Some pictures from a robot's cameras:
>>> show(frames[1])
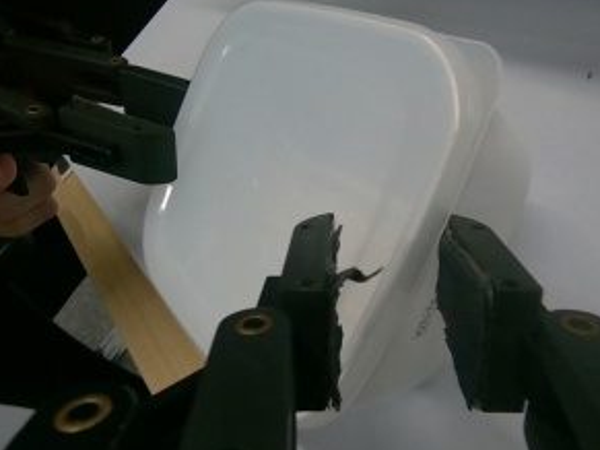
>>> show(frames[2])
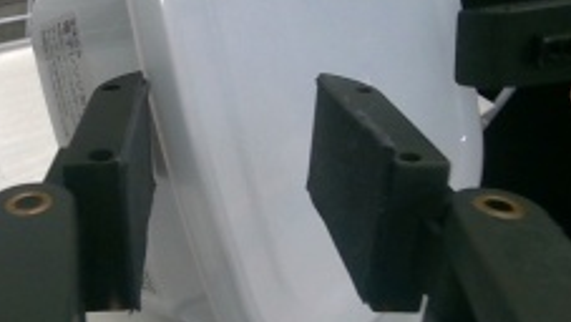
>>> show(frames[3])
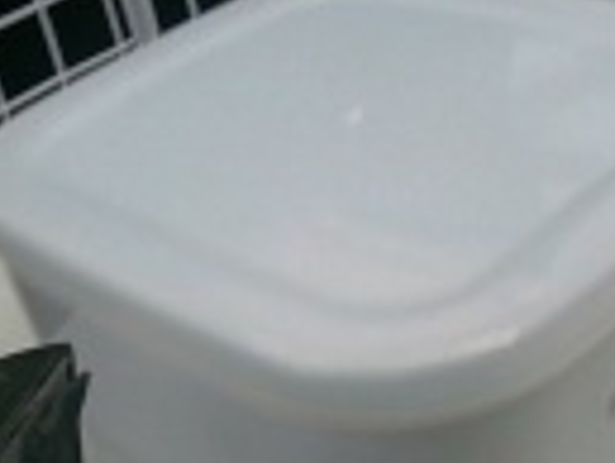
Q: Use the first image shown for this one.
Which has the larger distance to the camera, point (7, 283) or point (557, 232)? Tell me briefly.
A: It's point (7, 283).
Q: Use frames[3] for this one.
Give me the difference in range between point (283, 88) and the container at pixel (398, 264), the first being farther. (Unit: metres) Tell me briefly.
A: 0.053m farther.
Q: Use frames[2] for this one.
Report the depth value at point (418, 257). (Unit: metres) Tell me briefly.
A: 0.085m or so.
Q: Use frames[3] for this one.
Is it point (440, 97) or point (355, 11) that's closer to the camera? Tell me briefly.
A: Point (440, 97) is closest.
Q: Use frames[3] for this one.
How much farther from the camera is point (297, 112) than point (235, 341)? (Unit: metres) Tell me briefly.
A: Approximately 0.054m.
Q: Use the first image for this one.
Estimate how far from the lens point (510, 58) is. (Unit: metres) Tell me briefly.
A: Estimated at 0.198m.
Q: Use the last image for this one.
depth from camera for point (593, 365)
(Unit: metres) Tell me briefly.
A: Estimated at 0.141m.
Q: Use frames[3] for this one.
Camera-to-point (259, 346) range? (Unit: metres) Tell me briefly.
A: Looks like 0.134m.
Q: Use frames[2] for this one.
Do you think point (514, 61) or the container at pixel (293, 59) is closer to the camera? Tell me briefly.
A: I'd say the container at pixel (293, 59).
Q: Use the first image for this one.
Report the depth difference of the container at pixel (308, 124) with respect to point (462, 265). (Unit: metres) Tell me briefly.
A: By about 0.064m.
